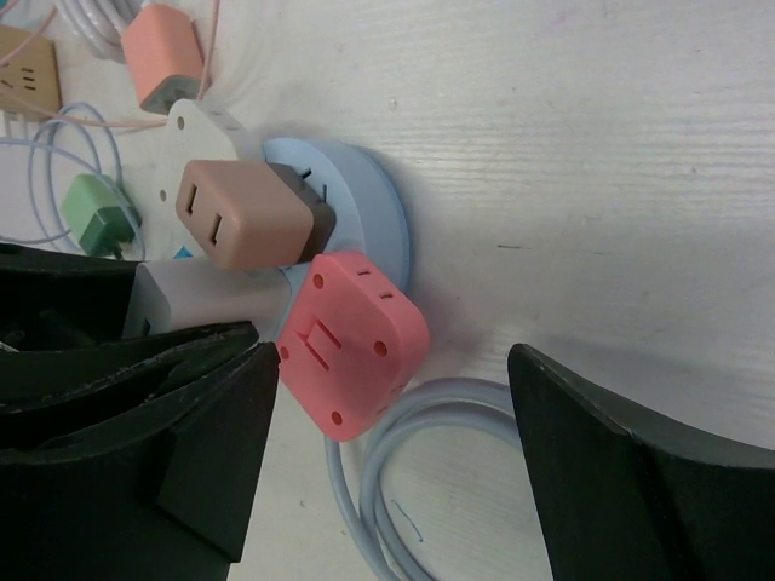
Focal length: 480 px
Would the horizontal pixel coordinate of the centre be larger than that of the pink square adapter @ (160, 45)? Answer: yes
Would it be false to say the round blue socket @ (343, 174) is to the right of the pink square adapter from the camera's view? Answer: no
Suppose scene points in front of the lens get negative z values. Which object's z is the maximum of the two, the pink square adapter or the pink plug? Answer: the pink plug
